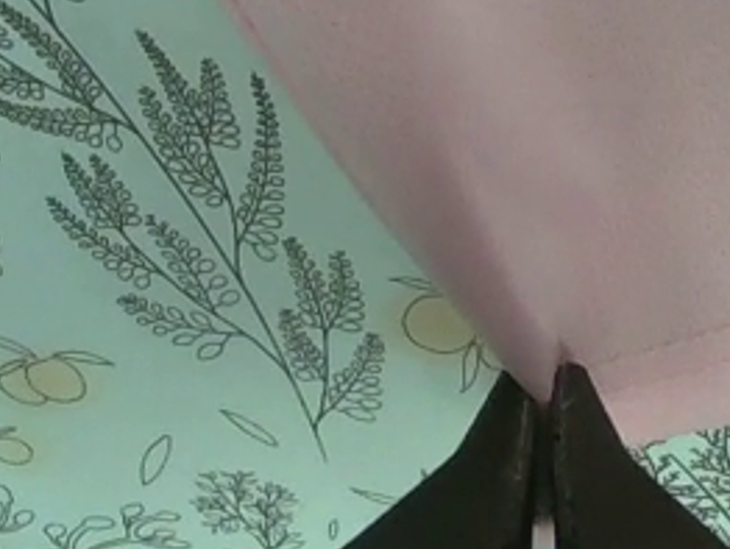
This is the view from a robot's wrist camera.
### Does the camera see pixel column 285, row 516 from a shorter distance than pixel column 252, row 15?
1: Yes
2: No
2

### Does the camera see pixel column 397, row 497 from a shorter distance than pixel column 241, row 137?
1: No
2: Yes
1

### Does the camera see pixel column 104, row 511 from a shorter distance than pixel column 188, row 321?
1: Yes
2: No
2

